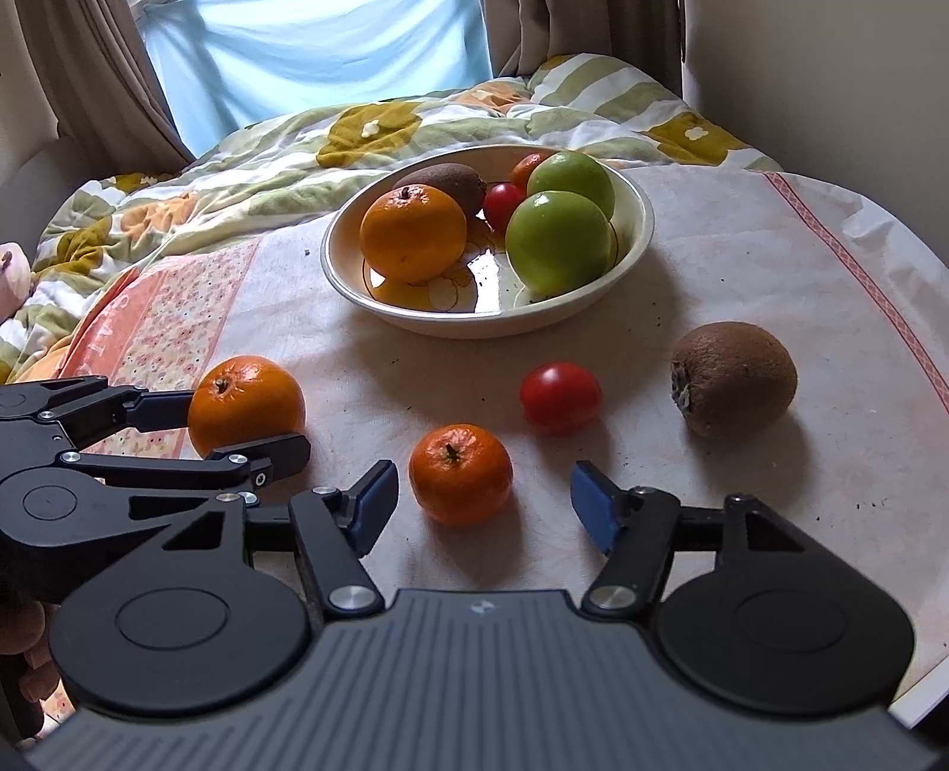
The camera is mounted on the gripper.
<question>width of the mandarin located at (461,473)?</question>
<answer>Something like 3.7 cm.</answer>
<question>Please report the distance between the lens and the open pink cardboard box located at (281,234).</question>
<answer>I'd need a view that shows the open pink cardboard box, and this one doesn't.</answer>
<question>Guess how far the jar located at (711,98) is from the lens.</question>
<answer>I can't spot any jar.</answer>
